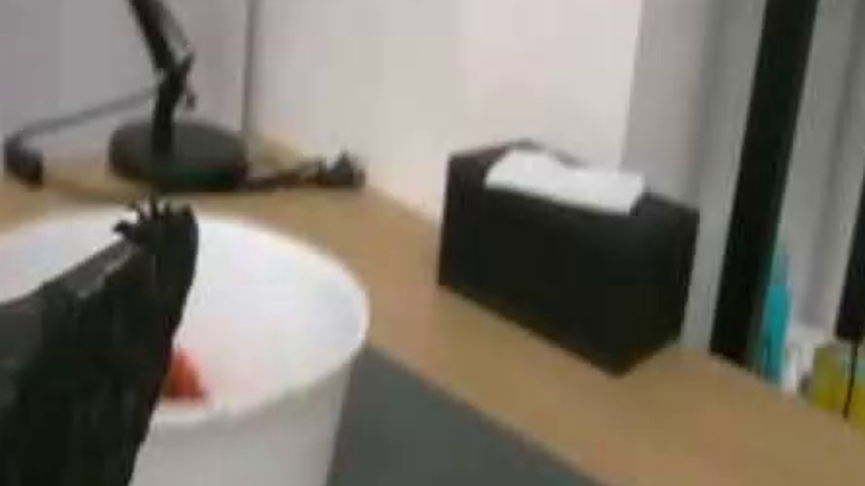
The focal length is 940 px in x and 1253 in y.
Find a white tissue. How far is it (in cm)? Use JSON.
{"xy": [535, 173], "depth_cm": 84.0}
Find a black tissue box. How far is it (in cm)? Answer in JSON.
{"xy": [588, 280], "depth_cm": 79.0}
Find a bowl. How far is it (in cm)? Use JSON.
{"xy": [232, 475], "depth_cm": 46.7}
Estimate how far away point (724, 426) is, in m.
0.745
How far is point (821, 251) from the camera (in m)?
1.395
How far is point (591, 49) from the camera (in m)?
0.917
